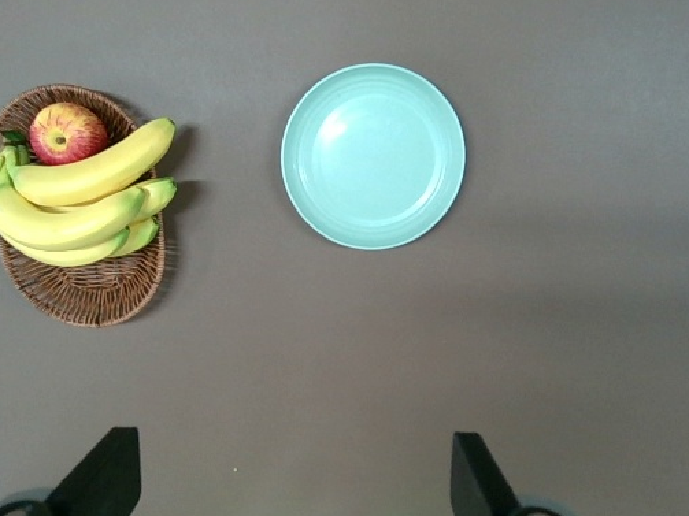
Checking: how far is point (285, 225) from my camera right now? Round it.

Point (285, 225) sits about 62 centimetres away.

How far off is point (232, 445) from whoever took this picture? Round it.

It's 69 centimetres away.

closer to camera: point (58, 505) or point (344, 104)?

Point (58, 505) is closer.

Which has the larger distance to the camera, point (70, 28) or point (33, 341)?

Looks like point (33, 341).

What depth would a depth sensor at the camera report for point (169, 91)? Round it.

It's 60 centimetres away.

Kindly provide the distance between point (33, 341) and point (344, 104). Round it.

I get 50 centimetres.

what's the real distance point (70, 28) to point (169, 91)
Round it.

That's roughly 13 centimetres.

